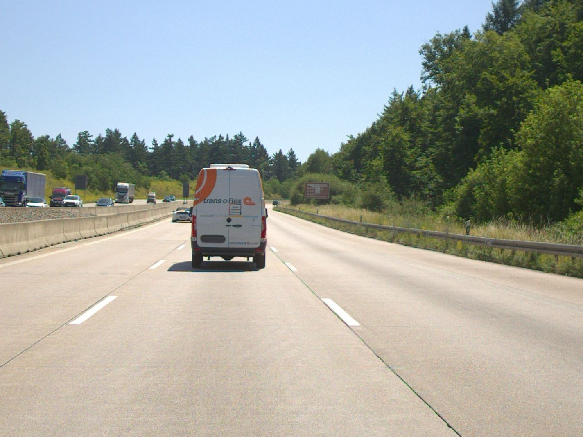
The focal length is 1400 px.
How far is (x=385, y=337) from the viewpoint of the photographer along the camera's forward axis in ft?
56.1

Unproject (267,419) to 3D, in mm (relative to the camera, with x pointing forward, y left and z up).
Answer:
(10261, 179, -1465)

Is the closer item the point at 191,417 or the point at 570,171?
the point at 191,417

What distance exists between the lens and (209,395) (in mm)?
11520

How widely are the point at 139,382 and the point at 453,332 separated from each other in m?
6.48

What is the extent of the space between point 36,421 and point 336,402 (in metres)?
2.45

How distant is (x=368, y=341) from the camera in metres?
16.5

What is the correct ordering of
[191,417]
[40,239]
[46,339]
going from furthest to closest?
[40,239] > [46,339] > [191,417]

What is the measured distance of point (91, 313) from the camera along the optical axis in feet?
65.8

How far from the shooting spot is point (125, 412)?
1047cm

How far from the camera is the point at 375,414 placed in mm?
10516

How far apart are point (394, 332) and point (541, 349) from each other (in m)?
2.52

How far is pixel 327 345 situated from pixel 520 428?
606cm

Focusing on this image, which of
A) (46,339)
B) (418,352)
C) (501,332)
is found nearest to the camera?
(418,352)

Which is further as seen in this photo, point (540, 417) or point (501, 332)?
point (501, 332)

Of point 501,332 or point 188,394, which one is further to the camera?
point 501,332

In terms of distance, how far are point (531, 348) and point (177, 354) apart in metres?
4.02

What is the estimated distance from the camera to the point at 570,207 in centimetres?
6180

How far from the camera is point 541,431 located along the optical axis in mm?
9892

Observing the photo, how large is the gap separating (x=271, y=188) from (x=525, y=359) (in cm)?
2027

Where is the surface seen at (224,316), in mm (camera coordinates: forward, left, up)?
(19876, 949, -1381)

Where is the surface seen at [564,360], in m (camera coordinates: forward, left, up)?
(14.57, -2.82, -1.46)

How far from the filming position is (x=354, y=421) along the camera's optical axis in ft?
33.4
